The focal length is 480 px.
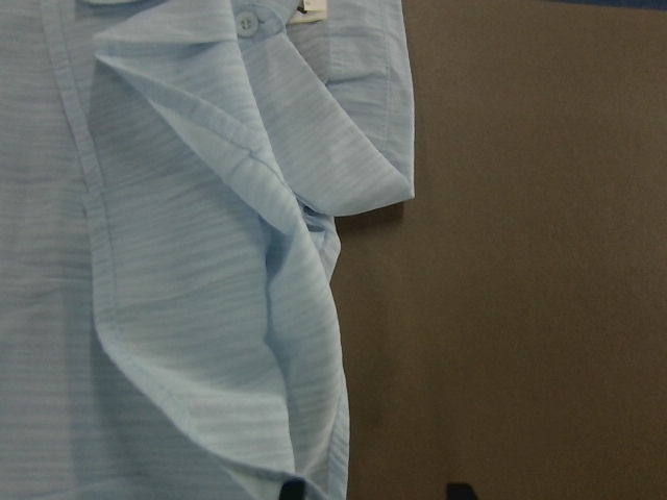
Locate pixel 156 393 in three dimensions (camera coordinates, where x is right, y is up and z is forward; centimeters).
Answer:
(-6.6, -5.3, 17.8)

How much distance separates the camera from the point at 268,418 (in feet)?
0.581

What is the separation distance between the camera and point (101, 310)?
7.41 inches

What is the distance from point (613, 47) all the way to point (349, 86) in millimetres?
154

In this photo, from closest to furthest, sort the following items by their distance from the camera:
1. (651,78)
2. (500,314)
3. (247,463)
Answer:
(247,463) → (500,314) → (651,78)

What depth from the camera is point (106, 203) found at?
0.198 m

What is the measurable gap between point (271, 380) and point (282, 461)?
31mm

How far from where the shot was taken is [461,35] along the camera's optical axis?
0.255 metres

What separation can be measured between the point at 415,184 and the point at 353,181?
0.035 meters

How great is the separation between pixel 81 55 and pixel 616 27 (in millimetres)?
279

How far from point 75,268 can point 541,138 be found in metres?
0.224

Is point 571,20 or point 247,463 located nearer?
point 247,463

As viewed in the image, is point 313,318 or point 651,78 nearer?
point 313,318

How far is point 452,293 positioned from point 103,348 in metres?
0.146

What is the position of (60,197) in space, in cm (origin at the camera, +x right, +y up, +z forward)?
(-11.4, 2.1, 20.0)

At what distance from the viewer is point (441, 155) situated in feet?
0.769

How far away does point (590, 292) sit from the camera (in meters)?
0.223

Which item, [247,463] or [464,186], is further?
[464,186]

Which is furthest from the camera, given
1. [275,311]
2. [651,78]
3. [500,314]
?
[651,78]

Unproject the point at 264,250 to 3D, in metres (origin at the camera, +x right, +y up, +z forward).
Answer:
(-0.029, -0.001, 0.200)

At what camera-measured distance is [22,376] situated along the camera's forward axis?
182 mm

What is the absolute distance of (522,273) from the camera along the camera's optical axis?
0.728ft

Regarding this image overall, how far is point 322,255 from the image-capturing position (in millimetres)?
204
